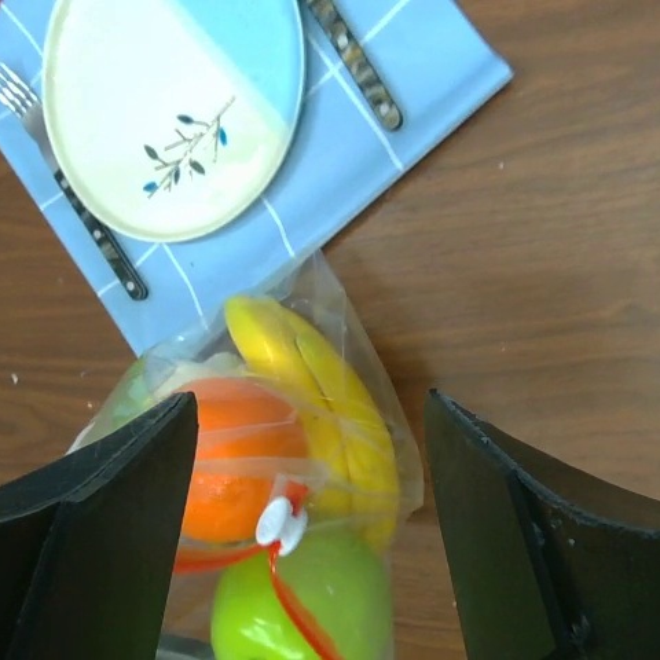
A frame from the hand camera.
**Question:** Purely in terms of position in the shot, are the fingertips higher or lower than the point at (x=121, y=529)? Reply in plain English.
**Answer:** The fingertips are higher in the shot.

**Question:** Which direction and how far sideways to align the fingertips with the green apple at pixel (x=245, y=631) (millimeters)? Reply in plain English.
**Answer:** The lateral move that lines the hand up with the green apple at pixel (x=245, y=631) is 26 millimeters to the left.

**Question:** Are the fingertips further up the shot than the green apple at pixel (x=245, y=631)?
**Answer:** Yep.

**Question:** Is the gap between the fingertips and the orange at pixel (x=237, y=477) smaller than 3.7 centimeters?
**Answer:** nope

